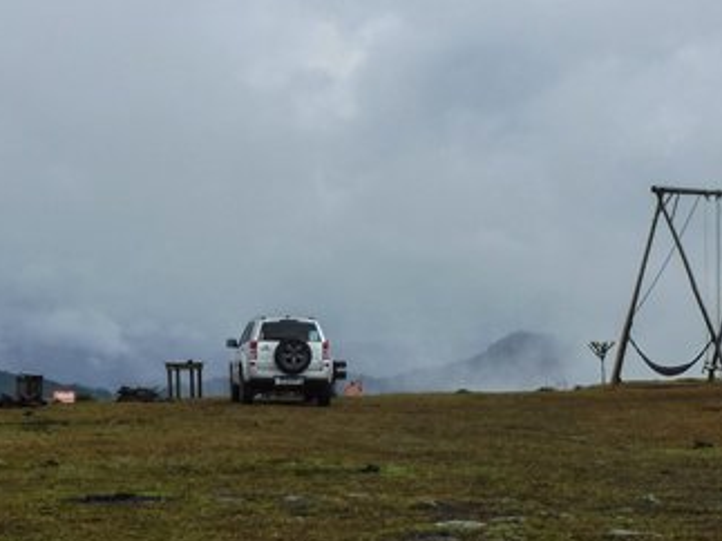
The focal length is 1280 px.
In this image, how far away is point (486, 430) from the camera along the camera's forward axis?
26724 mm

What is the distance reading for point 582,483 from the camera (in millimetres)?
15305

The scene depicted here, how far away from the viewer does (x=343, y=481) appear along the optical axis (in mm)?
15279

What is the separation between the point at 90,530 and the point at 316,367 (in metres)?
25.0

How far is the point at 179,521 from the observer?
460 inches

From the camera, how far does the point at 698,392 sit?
47286mm

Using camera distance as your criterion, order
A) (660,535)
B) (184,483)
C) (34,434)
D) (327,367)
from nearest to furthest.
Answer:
(660,535) < (184,483) < (34,434) < (327,367)

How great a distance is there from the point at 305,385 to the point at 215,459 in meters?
18.2

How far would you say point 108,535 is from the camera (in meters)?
10.9

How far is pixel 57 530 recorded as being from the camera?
1116 centimetres

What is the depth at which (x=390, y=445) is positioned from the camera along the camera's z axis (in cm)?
2183

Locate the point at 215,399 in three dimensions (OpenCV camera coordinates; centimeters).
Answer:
(-504, 447, 4445)

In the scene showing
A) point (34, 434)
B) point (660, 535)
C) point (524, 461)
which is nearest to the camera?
point (660, 535)

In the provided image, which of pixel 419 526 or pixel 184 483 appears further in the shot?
pixel 184 483

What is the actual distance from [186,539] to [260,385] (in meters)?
25.8

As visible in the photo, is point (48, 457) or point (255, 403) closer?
point (48, 457)

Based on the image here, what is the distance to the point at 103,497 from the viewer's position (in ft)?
44.2

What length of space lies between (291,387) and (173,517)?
959 inches

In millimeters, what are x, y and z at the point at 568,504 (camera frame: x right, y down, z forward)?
(2156, 2424, 13191)

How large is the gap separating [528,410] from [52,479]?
2289cm

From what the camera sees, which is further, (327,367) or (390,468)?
(327,367)

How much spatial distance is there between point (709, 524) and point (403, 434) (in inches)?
538

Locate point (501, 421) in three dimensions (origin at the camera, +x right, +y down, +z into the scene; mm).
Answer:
(3348, 3593, 30333)
